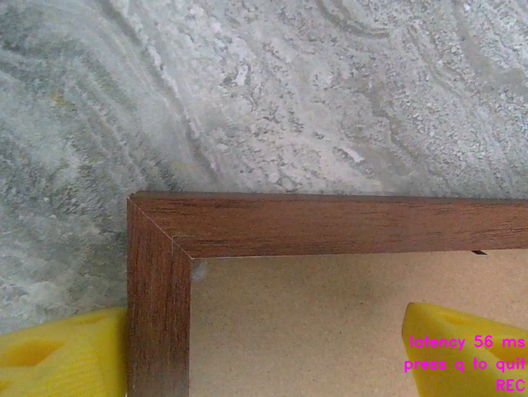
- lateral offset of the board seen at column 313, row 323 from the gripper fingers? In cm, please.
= 1.3 to the right
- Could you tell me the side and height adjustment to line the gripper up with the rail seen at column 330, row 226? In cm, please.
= 1.5 to the right, then 2.9 up
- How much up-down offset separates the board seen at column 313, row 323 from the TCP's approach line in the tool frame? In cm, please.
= 0.8 down
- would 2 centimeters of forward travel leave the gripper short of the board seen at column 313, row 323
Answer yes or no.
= No.
